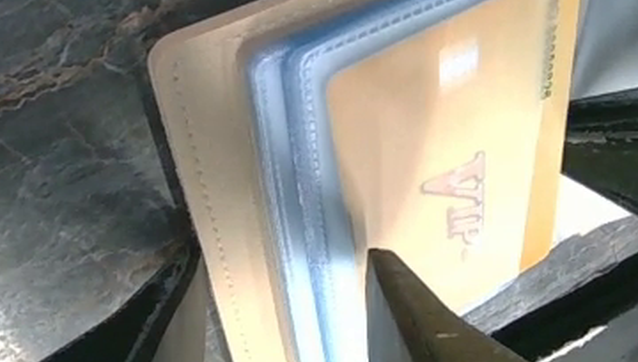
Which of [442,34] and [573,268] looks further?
[573,268]

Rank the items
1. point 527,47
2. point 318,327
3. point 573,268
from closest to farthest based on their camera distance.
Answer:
1. point 527,47
2. point 318,327
3. point 573,268

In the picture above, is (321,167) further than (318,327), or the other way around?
(318,327)

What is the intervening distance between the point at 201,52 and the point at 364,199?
44mm

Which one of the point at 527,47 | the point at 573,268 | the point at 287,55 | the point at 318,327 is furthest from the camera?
the point at 573,268

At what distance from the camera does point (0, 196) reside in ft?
0.402

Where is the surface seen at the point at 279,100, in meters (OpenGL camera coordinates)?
(-0.007, 0.013, -0.126)

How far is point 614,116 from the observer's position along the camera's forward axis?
0.159 m

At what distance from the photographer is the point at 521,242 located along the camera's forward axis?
0.599 ft

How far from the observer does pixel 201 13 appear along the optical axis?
120 mm

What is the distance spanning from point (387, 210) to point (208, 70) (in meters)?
0.048

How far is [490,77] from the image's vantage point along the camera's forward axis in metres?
0.144

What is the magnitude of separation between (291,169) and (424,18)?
0.034 m

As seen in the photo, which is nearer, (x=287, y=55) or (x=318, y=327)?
(x=287, y=55)

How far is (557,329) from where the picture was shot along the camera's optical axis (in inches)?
10.69

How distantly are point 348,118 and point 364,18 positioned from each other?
1.7cm

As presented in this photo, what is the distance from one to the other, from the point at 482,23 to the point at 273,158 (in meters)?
0.044

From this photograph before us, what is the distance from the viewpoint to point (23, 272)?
0.440 feet

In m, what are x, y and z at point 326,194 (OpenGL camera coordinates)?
(0.001, -0.002, -0.140)

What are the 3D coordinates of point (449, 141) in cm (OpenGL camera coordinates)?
(2.5, 0.8, -14.9)

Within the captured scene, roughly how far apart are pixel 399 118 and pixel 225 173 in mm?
33

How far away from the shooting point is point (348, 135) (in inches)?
5.29

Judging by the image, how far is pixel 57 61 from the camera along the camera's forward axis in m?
0.113
